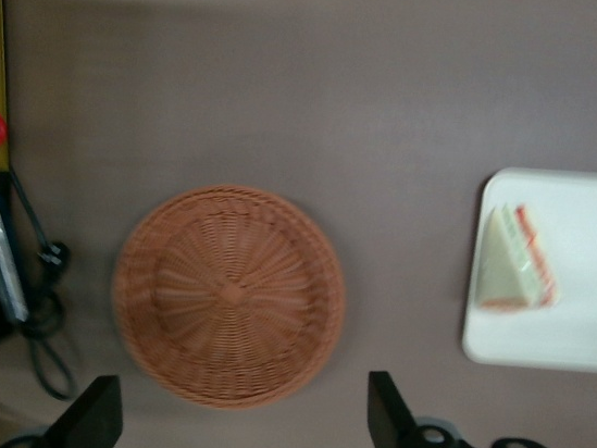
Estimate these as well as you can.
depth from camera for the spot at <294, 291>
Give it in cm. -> Roughly 57.4 centimetres.
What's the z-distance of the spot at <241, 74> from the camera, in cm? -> 56.2 centimetres from the camera.
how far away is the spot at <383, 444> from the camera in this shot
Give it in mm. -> About 122 millimetres from the camera.
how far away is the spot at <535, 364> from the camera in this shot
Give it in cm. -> I'd estimate 59.2 centimetres.
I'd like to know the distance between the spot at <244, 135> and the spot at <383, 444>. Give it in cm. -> 49.3 centimetres or so.
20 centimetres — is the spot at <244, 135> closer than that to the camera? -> no
